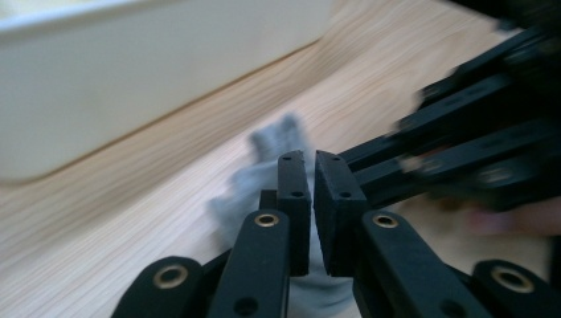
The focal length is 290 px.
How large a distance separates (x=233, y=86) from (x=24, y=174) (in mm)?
134

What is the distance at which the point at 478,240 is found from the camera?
0.160 meters

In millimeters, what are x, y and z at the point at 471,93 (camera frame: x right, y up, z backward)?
(83, 29, -124)

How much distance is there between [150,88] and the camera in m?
0.160

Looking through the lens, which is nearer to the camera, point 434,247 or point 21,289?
point 21,289

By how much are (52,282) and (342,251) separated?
0.405ft

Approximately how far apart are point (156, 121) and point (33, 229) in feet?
0.278

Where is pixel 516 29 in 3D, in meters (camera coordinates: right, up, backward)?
(0.315, 0.173, -0.381)

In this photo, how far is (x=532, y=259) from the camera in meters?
0.158

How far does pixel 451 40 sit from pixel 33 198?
0.405 meters

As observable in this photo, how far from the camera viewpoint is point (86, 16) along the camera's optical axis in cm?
11.4

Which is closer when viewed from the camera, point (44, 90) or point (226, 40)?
point (44, 90)

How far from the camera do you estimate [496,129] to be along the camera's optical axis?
12.6 cm

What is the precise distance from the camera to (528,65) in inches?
4.33

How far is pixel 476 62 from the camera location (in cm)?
12.8

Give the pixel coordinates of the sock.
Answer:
[261,175]

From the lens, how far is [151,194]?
15.1 cm

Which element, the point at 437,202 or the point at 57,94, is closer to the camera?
the point at 57,94
